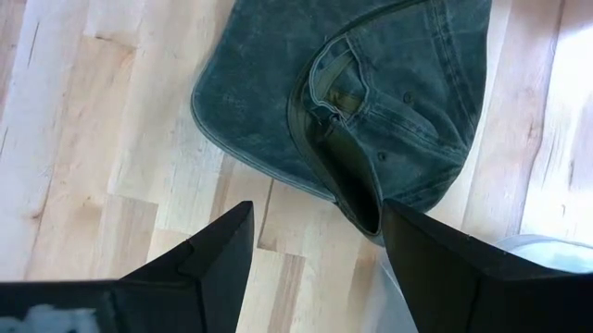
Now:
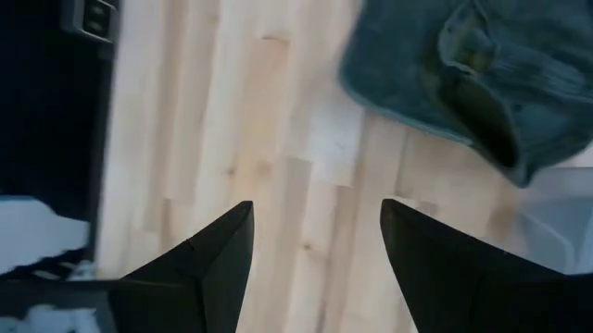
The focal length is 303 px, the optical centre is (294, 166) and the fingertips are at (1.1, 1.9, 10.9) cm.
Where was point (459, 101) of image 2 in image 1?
[327, 143]
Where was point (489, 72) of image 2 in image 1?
[358, 116]
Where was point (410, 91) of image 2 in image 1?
[276, 129]
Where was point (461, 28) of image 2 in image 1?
[333, 65]
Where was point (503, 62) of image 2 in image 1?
[371, 107]
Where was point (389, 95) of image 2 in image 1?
[250, 133]
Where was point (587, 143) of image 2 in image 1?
[438, 197]
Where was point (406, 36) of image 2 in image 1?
[274, 64]
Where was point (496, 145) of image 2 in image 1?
[359, 198]
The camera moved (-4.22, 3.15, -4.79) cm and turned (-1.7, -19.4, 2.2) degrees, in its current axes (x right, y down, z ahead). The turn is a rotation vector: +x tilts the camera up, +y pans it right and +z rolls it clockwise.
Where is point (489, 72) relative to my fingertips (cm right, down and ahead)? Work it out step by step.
Same point in image 1: (358, 116)
Lens distortion: small
Without the rotation = (358, 116) rotated by (1.7, 19.4, -2.2) degrees = (477, 94)
Parallax in y = 94 - 72 = 22 px
Pixels from centre = 94 - 166 = -72 px
Depth = (focal length × move down - pixels from centre × move ahead) / parallax = (303 × 3.15 - (-72) × (-4.79)) / 22 = (954.45 - 344.88) / 22 = 609.57 / 22 = 27.7 cm
Right of the camera ≈ 18.1 cm
Down from the camera ≈ -8.7 cm
From the fingertips = (right, down, depth) - fingertips = (18.1, -8.7, 27.7) - (1.1, 1.9, 10.9) = (17.0, -10.6, 16.8) cm
Between the fingers? no
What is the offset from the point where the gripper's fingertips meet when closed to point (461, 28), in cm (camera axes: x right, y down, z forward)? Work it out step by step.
Same point in image 1: (333, 65)
Lens distortion: small, but there's too little parallax to triangulate reliably
Estimated depth ≈ 26.7 cm
Right of the camera ≈ 14.9 cm
Down from the camera ≈ -12.4 cm
From the fingertips = (right, down, depth) - fingertips = (14.9, -12.4, 26.7) - (1.1, 1.9, 10.9) = (13.8, -14.3, 15.8) cm
Between the fingers? no
